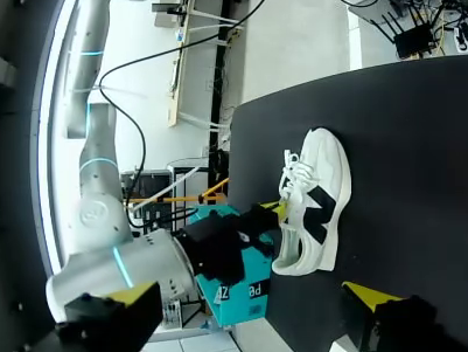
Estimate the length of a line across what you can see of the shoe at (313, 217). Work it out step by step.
Physical size ~ 27.6 cm
Edge pixels: (308, 273), (321, 128)
Size in the image = sqrt((321 - 308)**2 + (273 - 128)**2) = 146 px
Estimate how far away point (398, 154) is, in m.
0.330
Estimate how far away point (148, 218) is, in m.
2.945
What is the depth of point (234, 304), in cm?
67.6
